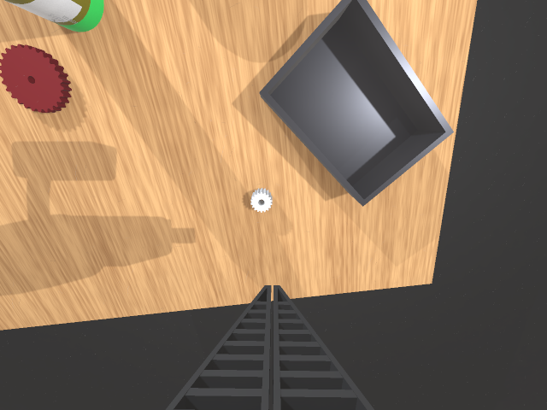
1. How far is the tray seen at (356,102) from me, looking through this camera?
approx. 21.6 cm
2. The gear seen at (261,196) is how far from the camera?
approx. 23.4 cm
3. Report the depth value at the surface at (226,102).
approx. 21.7 cm
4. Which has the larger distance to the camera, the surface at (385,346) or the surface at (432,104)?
the surface at (385,346)
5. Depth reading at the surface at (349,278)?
approx. 29.4 cm
